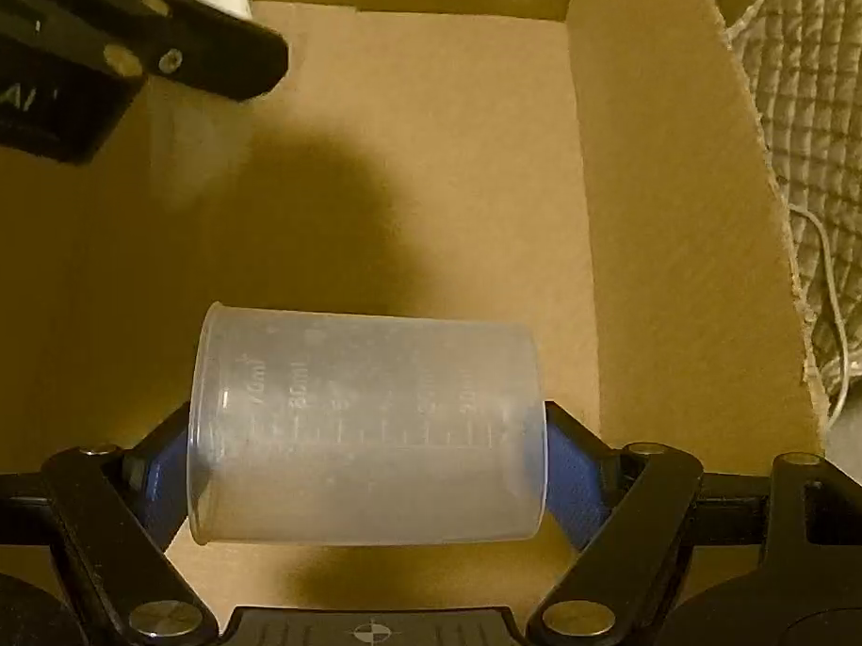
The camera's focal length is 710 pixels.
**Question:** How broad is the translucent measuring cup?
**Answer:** About 4.3 centimeters.

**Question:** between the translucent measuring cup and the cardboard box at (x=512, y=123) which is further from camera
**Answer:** I think the cardboard box.

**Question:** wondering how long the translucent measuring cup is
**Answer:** I'd put the translucent measuring cup at 6.3 centimeters.

